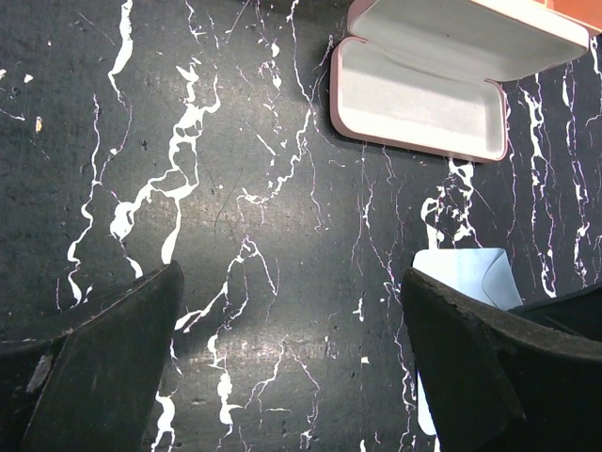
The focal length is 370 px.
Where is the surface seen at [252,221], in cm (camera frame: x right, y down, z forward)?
(-2.6, -0.4, 22.9)

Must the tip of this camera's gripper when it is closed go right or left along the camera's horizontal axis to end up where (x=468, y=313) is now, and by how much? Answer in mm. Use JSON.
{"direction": "right", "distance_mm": 47}

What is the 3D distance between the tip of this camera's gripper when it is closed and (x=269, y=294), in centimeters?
8.4

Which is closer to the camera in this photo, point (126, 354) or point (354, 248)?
point (126, 354)

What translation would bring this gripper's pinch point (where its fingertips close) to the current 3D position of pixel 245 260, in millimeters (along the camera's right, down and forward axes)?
(-27, 0, 76)

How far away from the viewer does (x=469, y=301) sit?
10.3 cm

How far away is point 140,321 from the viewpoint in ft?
0.363

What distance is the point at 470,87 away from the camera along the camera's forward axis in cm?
30.6

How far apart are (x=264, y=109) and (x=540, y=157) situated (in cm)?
27.5

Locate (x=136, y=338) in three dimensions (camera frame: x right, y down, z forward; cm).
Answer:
(-4.6, 3.2, 10.8)

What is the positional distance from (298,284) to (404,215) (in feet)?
0.328

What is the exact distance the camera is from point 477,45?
0.256 m

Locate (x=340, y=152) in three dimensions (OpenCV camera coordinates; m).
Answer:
(0.032, -0.053, 0.258)

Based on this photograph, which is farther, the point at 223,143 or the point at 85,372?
the point at 223,143

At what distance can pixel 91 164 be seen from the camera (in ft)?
0.643

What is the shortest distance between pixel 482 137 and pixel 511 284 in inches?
5.05

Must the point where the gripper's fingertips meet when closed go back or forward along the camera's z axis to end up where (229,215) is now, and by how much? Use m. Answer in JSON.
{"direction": "forward", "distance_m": 0.074}

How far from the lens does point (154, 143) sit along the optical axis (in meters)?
0.210

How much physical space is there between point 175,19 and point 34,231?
0.145 m

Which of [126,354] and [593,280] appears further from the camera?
[593,280]

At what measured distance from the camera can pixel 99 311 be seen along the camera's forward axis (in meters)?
0.095

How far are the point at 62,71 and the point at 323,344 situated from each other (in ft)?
0.717

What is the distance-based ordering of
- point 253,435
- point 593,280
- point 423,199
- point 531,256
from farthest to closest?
point 593,280 > point 531,256 > point 423,199 > point 253,435

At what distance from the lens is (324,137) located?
25.4cm

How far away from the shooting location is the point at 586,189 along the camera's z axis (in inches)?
14.62

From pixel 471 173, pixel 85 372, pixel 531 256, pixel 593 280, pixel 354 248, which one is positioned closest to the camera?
pixel 85 372

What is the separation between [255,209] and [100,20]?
137 mm
